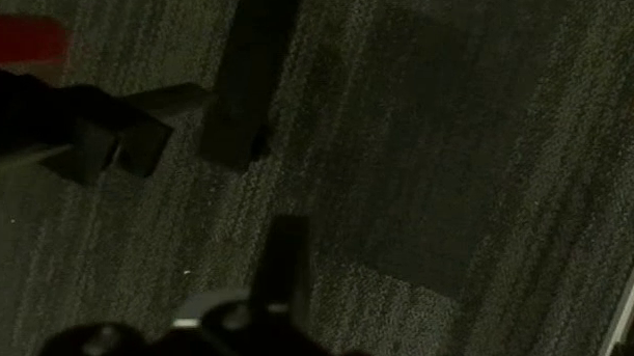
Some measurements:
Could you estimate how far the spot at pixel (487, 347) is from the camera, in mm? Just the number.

1078

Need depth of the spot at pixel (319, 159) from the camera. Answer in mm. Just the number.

1054

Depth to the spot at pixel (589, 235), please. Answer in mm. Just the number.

1009

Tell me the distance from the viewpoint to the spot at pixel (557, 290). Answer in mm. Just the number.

1038

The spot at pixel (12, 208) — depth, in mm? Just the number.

1155

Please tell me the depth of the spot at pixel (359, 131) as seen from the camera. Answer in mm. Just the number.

1035

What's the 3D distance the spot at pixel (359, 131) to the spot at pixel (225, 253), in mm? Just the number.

266

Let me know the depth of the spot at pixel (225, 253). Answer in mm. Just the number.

1111

